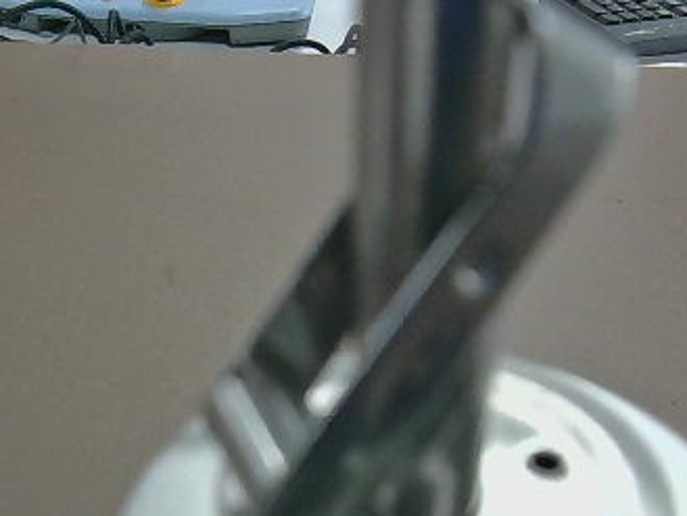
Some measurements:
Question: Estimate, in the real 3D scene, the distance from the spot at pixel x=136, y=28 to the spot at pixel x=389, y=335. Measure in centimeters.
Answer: 73.9 cm

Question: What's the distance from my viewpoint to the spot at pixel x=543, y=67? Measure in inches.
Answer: 5.1 in

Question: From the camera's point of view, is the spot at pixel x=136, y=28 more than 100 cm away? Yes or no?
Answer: no

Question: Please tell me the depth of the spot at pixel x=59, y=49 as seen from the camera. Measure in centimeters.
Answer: 57.6 cm

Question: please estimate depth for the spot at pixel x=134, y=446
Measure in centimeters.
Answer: 32.0 cm

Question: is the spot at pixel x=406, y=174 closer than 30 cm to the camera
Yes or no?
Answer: yes

